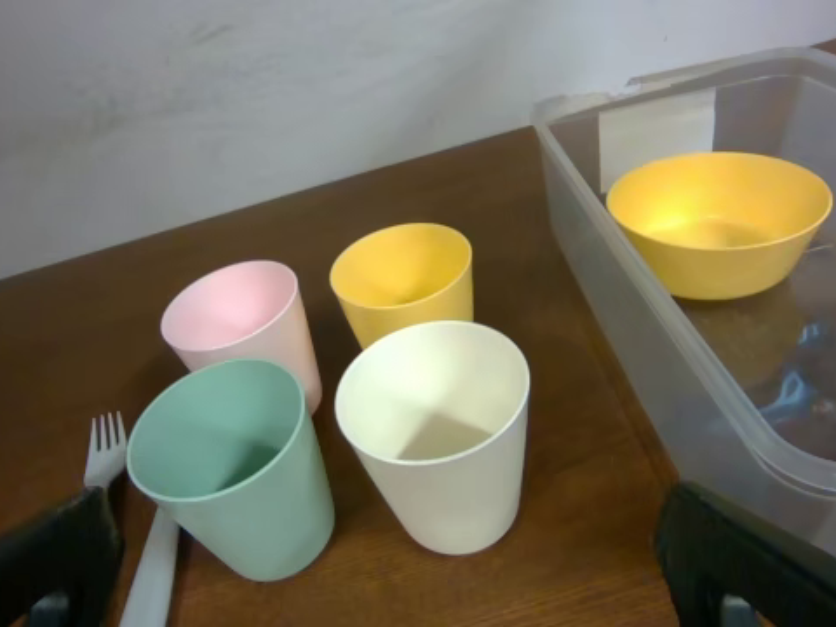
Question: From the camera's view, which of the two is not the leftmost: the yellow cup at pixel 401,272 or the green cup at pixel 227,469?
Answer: the yellow cup

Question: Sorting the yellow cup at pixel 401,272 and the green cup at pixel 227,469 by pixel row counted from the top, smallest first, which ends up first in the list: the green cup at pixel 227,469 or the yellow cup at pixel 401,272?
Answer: the yellow cup

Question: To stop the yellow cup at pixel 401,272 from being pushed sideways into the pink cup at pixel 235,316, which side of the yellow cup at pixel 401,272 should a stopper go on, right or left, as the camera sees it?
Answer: left

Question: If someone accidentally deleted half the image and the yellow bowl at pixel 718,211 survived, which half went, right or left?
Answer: left

